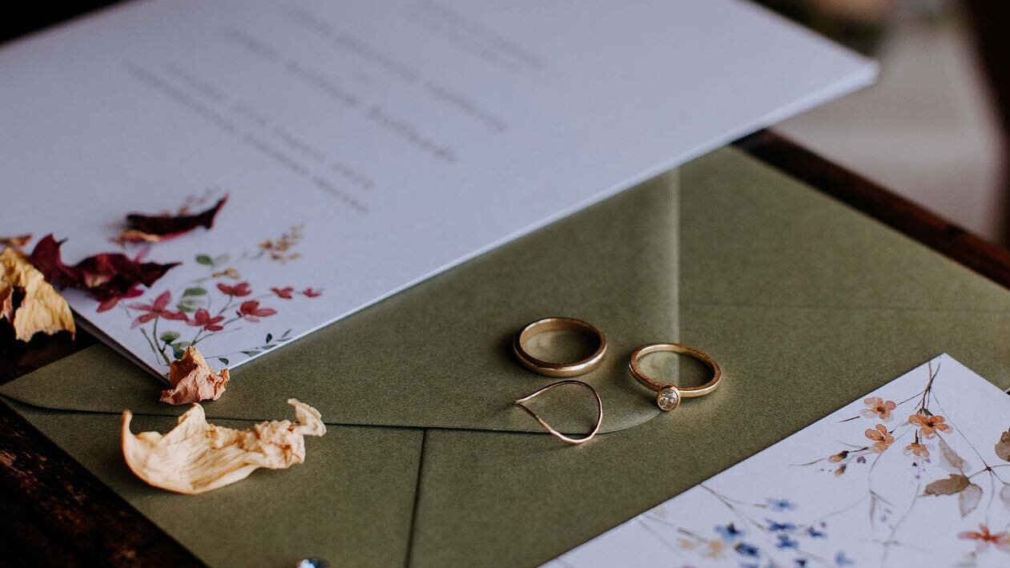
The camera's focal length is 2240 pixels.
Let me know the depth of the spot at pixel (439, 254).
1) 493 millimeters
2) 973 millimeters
1
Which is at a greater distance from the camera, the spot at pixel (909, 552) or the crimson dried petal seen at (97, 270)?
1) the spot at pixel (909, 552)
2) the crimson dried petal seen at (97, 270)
2
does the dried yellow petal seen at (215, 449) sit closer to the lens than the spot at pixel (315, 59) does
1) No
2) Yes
2
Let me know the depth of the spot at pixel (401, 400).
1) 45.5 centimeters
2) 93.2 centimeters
1
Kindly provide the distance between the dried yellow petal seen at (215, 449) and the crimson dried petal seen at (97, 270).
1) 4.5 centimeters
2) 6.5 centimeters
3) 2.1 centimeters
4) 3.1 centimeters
2
